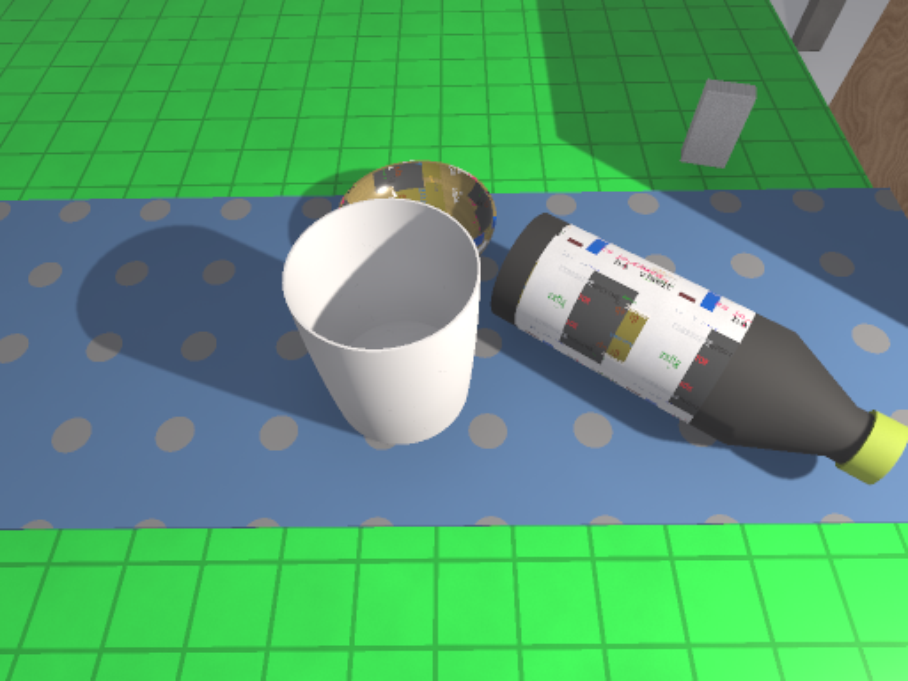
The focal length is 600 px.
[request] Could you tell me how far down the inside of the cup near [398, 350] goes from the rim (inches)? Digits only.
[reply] 3.4
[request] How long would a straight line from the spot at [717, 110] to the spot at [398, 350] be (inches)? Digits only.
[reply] 11.1
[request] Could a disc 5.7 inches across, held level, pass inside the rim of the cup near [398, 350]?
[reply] no
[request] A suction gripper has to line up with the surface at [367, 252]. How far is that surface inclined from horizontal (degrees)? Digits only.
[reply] 88
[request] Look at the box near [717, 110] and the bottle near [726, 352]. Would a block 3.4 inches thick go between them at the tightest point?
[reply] yes
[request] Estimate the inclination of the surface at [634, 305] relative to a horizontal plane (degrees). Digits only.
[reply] 24
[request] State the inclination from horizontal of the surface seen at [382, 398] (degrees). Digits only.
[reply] 88
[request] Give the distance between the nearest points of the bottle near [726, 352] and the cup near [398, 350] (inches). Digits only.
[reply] 0.7
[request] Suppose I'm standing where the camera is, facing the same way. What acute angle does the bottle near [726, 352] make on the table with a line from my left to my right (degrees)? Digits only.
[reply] 36
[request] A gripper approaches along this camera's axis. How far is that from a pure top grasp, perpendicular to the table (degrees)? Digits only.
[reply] 33
